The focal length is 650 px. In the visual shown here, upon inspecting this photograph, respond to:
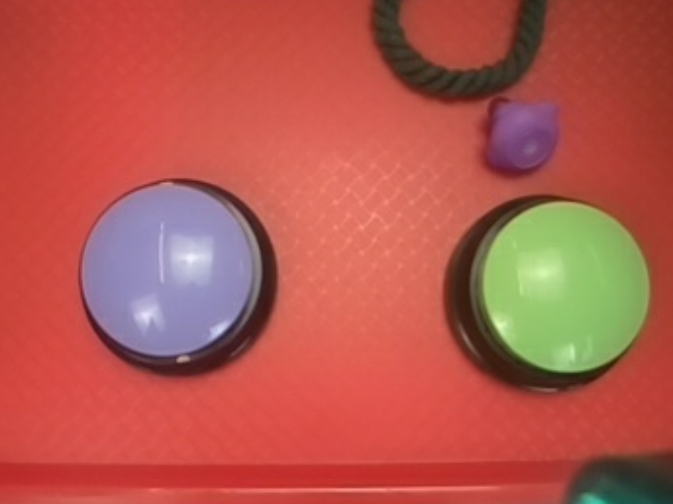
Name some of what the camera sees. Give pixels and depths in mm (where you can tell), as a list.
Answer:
- red tray [318, 24]: 322 mm
- yellow-green dome button [560, 289]: 266 mm
- dark green twisted rope [528, 20]
- purple button [173, 271]: 268 mm

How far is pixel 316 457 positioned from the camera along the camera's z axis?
282mm

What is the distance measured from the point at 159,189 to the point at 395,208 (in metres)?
0.11

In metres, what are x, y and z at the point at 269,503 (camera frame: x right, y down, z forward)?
(-0.029, 0.108, 0.269)

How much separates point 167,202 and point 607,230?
0.18 meters

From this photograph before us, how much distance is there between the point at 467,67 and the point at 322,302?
133 millimetres

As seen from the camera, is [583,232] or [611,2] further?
[611,2]

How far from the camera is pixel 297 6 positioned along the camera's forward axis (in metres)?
0.32

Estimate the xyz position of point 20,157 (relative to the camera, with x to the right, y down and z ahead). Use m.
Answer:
(-0.148, -0.045, 0.304)

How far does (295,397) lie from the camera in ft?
0.94

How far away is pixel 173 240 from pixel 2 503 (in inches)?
5.44

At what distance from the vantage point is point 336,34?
321 mm

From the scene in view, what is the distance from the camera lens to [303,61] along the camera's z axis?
12.51 inches

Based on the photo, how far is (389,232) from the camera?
0.30 meters

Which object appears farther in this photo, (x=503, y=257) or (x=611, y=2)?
(x=611, y=2)

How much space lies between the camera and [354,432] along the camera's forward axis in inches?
11.23

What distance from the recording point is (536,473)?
0.28 m
